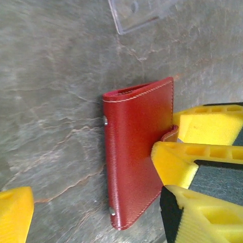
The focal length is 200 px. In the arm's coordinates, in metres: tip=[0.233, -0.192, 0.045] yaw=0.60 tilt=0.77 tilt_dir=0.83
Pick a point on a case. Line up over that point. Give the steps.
Case: at (139, 12)
Where the gripper would land: (55, 168)
Gap right in the image ≈ 0.073 m
Gap up in the image ≈ 0.093 m
Image right, in the arm's axes = (cos(yaw), sin(yaw)) = (cos(0.60), sin(0.60)) = (0.825, 0.565)
Image up, in the arm's axes = (-sin(yaw), cos(yaw)) = (-0.565, 0.825)
Move = gap right × image right + gap up × image up = 0.073 × (0.825, 0.565) + 0.093 × (-0.565, 0.825) = (0.008, 0.118) m
Target = tip + move = (0.233, -0.192) + (0.008, 0.118) = (0.241, -0.074) m
Length of the move = √(0.008² + 0.118²) = 0.118 m
Already lined up (within 0.02 m)? 0.118 ≥ 0.02, so no
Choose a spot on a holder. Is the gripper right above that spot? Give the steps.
Holder: at (137, 152)
Where the gripper would land: (55, 168)
Gap right in the image ≈ 0.054 m
Gap up in the image ≈ -0.001 m
Image right, in the arm's axes = (cos(yaw), sin(yaw)) = (cos(0.60), sin(0.60)) = (0.825, 0.565)
Image up, in the arm's axes = (-sin(yaw), cos(yaw)) = (-0.565, 0.825)
Move = gap right × image right + gap up × image up = 0.054 × (0.825, 0.565) + (-0.001) × (-0.565, 0.825) = (0.045, 0.030) m
Target = tip + move = (0.233, -0.192) + (0.045, 0.030) = (0.278, -0.162) m
Length of the move = √(0.045² + 0.030²) = 0.054 m
Lined up (within 0.02 m)? 0.054 ≥ 0.02, so no
